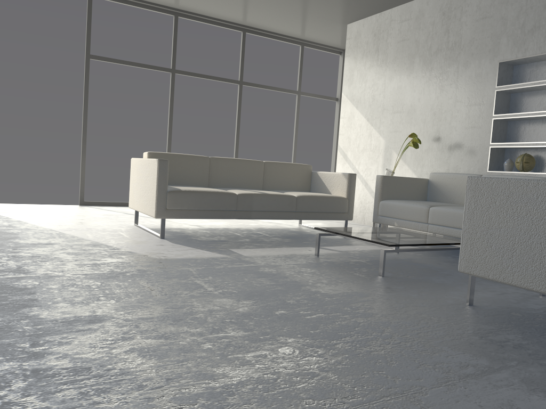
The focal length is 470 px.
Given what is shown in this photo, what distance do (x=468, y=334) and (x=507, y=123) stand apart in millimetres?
3216

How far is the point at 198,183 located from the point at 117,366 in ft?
9.98

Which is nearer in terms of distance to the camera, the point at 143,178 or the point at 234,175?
the point at 143,178

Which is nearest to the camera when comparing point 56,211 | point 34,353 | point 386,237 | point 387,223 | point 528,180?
point 34,353

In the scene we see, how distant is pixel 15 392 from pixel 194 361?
0.45 meters

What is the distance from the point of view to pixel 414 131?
16.5 ft

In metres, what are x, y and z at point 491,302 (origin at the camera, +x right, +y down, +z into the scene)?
(1.05, 0.47, 2.26)

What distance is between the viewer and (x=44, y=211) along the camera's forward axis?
4.73 metres

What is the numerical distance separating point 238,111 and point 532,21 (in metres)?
3.69

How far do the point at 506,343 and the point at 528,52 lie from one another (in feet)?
10.5

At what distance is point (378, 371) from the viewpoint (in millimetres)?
1357

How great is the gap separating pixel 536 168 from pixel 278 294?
3089 mm

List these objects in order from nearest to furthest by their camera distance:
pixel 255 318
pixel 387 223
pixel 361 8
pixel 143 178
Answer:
1. pixel 255 318
2. pixel 143 178
3. pixel 387 223
4. pixel 361 8

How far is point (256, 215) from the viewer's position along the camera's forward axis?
3893 millimetres

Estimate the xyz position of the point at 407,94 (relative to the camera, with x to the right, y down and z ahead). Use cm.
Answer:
(146, -120, 514)

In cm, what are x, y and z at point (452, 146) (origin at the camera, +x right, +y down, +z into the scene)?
(175, -57, 462)

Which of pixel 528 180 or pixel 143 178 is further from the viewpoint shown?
pixel 143 178

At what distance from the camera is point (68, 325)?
61.6 inches

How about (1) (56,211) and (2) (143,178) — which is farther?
(1) (56,211)

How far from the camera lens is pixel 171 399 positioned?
3.66ft

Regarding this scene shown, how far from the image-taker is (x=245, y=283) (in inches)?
91.2

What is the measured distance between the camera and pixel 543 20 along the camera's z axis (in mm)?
3877

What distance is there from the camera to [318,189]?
4.76 metres
